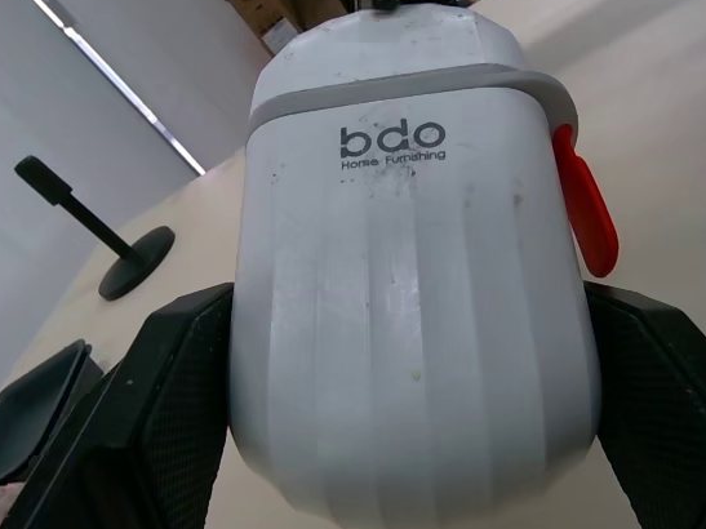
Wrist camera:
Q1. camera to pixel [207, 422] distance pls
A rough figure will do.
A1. 0.08 m

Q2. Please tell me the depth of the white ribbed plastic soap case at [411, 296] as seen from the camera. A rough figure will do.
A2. 0.07 m

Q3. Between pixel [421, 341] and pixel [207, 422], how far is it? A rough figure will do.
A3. 0.04 m

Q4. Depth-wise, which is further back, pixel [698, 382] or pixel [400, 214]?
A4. pixel [400, 214]

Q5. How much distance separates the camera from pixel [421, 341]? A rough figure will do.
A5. 0.07 m

